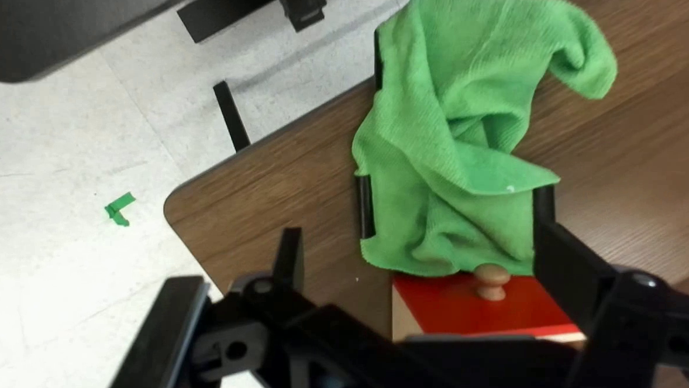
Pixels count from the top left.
Operator: Estimate the distance between the camera and the point at (449, 11). Use centimetres. Tell me briefly.
Robot: That's 26.6 cm.
Operator: In this picture, how far from the camera is the point at (37, 48)? Use centimetres. Tell me briefly.
Robot: Around 20.6 cm.
Operator: Relative to the camera, is the point at (378, 85) nearer than the point at (176, 72)? (yes/no)
Robot: yes
Operator: Could you estimate how far the point at (366, 72) is from the camera? Use centimetres. Tell me briefly.
Robot: I'd say 95.8 cm.
Operator: What's the distance from my viewpoint to the point at (98, 321)? Use centimetres. Tell me briefly.
Robot: 106.5 cm from the camera.
